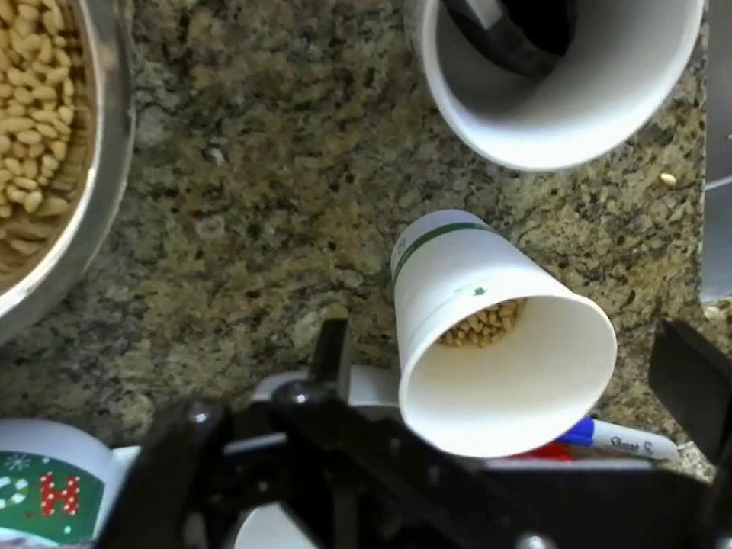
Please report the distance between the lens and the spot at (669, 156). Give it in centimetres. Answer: 29.7 cm
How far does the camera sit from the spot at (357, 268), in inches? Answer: 12.1 in
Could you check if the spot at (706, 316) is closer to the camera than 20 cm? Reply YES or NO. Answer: NO
